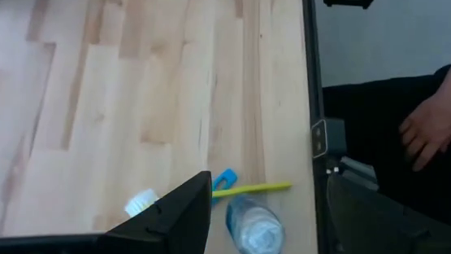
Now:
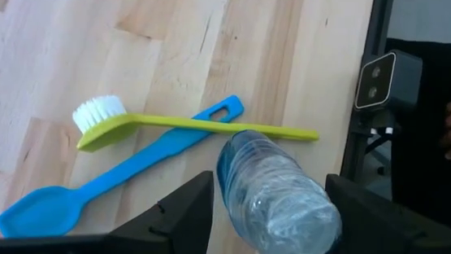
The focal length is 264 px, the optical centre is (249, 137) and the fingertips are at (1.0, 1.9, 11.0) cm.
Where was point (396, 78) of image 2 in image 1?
[329, 136]
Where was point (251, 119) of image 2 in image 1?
[243, 182]
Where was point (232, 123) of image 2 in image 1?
[230, 188]
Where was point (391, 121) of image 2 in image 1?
[335, 162]
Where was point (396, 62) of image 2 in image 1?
[326, 125]
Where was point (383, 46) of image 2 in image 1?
[322, 108]
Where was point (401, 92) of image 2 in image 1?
[334, 143]
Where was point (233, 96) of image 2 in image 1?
[228, 169]
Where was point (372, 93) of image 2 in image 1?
[319, 146]
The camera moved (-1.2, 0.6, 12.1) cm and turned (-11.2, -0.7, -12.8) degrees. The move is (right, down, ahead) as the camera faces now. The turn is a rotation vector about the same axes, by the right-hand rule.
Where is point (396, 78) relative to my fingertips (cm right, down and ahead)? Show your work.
In image 1: (329, 136)
Lens distortion: small
Corrected for the turn = (329, 136) rotated by (11.2, 0.7, 12.8) degrees = (338, 103)
Parallax in x = 338 - 396 = -58 px
Pixels from centre = 338 - 249 = 89 px
Depth = (focal length · move right - pixels from centre · move ahead) / parallax = (264 · (-1.2) - 89 · 12.1) / (-58) = (-316.8 - 1076.9) / (-58) = -1393.7 / (-58) = 24.0 cm
Right of the camera ≈ 13.5 cm
Down from the camera ≈ -5.4 cm
Offset = (right, down, depth) - fingertips = (13.5, -5.4, 24.0) - (1.0, 1.9, 11.0) = (12.5, -7.3, 13.0) cm
Between the fingers? no
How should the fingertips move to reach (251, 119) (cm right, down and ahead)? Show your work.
In image 1: (243, 182)
Lens distortion: small
Corrected for the turn = (243, 182) rotated by (11.2, 0.7, 12.8) degrees = (242, 128)
Parallax in x = 242 - 251 = -9 px, too small to triangulate
Depth by eye ≈ 28.2 cm
Right of the camera = (x - centre x) · depth / focal length = (251 - 249) · 28.2 / 264 = 0.2 cm
Down from the camera = (y - centre y) · depth / focal length = (119 - 137) · 28.2 / 264 = -1.9 cm
Offset = (right, down, depth) - fingertips = (0.2, -1.9, 28.2) - (1.0, 1.9, 11.0) = (-0.8, -3.8, 17.2) cm
Between the fingers? no
